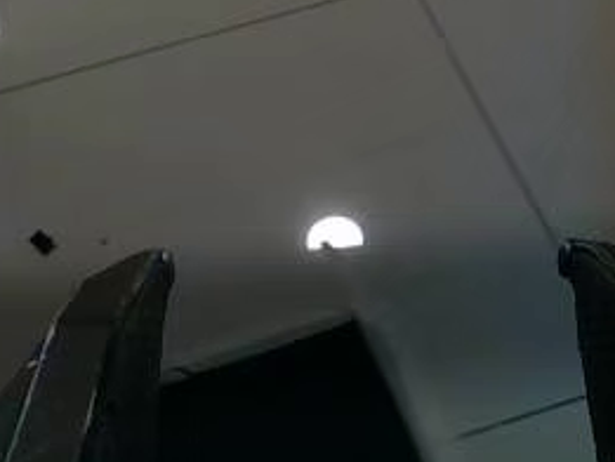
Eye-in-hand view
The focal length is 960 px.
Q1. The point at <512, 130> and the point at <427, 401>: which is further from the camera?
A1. The point at <512, 130>

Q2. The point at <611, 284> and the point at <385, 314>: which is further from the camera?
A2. The point at <385, 314>

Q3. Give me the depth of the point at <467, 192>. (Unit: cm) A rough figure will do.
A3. Approximately 99 centimetres

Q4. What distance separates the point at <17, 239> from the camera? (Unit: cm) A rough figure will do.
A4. Approximately 102 centimetres

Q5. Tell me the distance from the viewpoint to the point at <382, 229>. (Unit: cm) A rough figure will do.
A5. Approximately 98 centimetres

